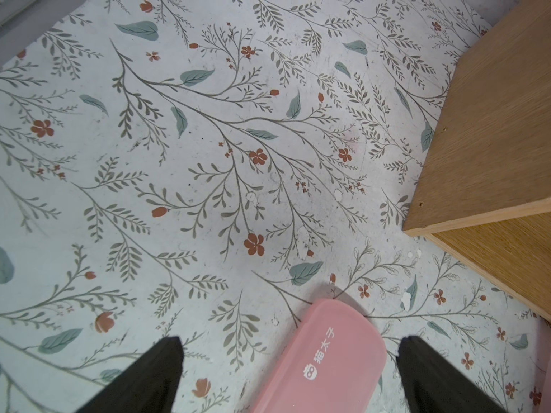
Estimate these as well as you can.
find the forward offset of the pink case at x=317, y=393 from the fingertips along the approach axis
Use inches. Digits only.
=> 1.8
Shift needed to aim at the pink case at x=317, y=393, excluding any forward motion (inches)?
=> right 0.6; down 4.5
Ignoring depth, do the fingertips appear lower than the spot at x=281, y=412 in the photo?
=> no
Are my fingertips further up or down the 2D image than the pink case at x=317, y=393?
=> up
